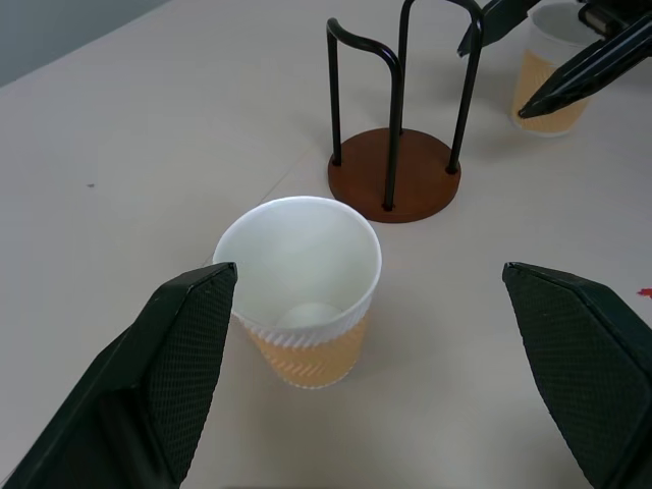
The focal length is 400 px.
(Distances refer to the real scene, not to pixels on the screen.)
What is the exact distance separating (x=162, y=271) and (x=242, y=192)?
3.61 inches

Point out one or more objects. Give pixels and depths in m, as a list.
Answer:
- cup (301,295): 0.241 m

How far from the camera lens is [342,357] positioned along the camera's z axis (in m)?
0.196

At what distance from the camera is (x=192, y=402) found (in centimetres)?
7.3

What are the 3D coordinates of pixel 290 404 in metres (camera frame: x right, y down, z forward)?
(-0.019, 0.087, 0.218)

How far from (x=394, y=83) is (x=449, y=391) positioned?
174mm

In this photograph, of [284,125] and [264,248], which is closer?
[264,248]

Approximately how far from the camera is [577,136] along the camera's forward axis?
33.8 centimetres

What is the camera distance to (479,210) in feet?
0.978

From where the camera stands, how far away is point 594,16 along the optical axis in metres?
0.220

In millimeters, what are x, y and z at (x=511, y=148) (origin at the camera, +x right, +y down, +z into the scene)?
(157, -82, 335)

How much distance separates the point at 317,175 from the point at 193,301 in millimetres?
271

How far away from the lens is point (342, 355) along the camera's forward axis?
193mm

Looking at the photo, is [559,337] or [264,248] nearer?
[559,337]

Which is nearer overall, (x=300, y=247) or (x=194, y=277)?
(x=194, y=277)

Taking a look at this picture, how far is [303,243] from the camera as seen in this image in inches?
8.31

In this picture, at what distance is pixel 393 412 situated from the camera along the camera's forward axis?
0.215 metres

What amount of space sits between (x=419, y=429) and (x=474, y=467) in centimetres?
3.0
